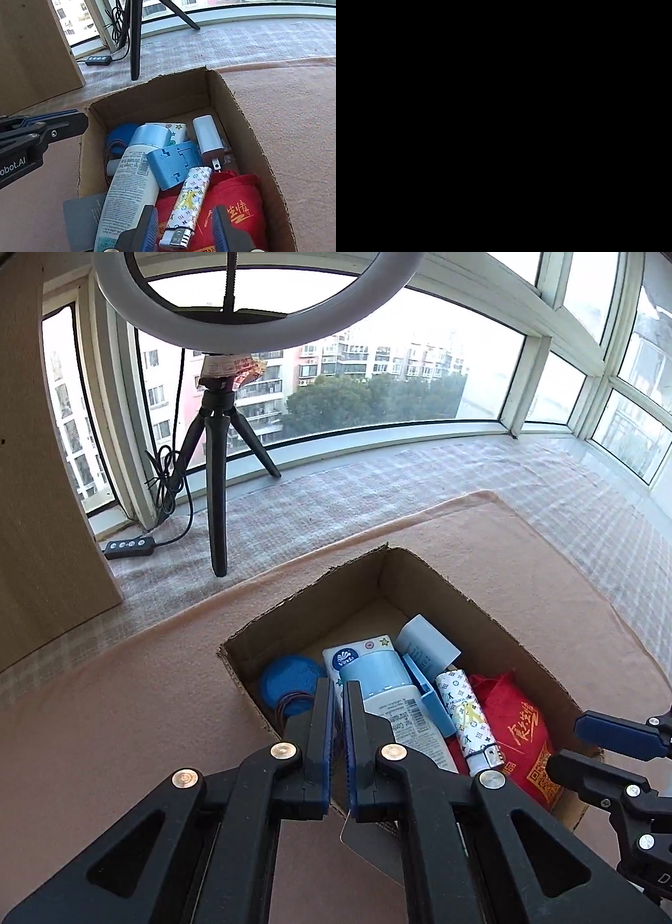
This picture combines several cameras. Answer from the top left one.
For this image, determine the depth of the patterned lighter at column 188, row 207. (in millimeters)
~168mm
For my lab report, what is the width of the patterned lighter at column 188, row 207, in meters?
~0.020m
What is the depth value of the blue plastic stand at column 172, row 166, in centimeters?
~20.3cm
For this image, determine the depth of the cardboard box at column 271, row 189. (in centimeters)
~17.5cm
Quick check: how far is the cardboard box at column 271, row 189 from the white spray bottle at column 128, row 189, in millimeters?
~119mm
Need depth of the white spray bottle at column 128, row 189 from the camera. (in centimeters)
~18.5cm
